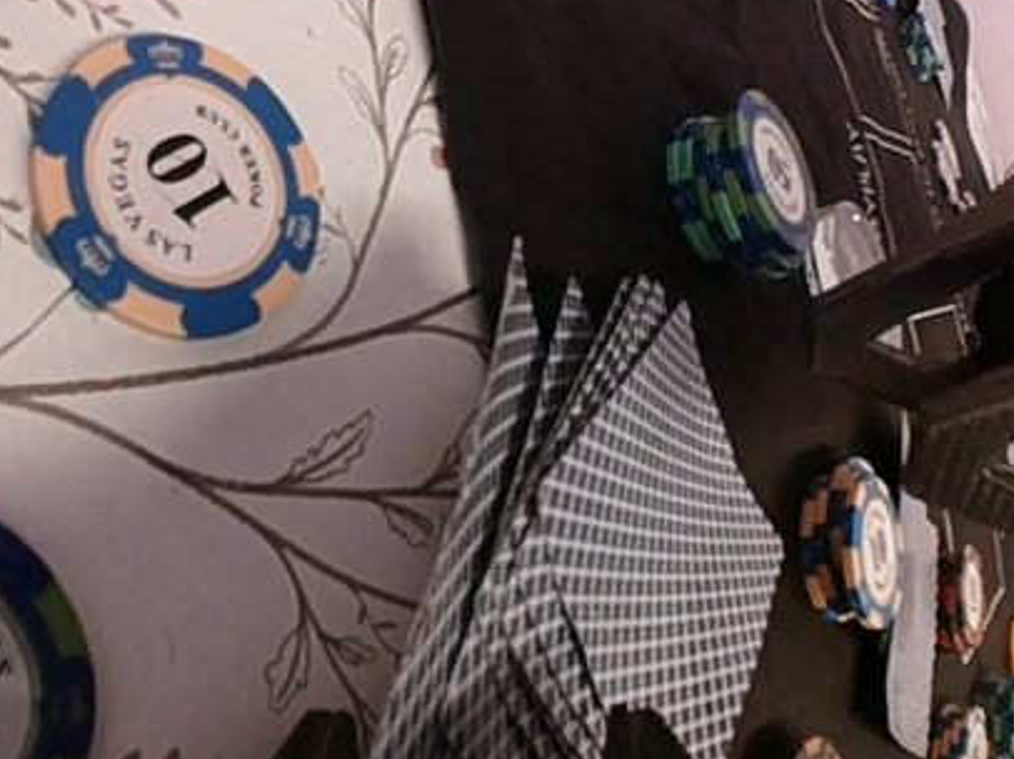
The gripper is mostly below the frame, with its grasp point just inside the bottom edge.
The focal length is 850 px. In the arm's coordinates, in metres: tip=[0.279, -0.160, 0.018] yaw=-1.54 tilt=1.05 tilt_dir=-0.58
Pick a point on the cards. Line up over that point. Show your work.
Cards: at (588, 550)
Going straight down, the gripper lands at: (424, 735)
Offset right in the image ≈ 0.032 m
Offset up in the image ≈ 0.026 m
Image right, in the arm's axes = (cos(yaw), sin(yaw)) = (cos(-1.54), sin(-1.54)) = (0.031, -1.000)
Image up, in the arm's axes = (-sin(yaw), cos(yaw)) = (1.000, 0.031)
Move = offset right * image right + offset up * image up = 0.032 * (0.031, -1.000) + 0.026 * (1.000, 0.031) = (0.027, -0.031) m
Goal = tip + move = (0.279, -0.160) + (0.027, -0.031) = (0.306, -0.191) m
Distance to move = sqrt(0.027^2 + (-0.031)^2) = 0.041 m
Lined up already (within 0.02 m)? 0.041 >= 0.02, so no
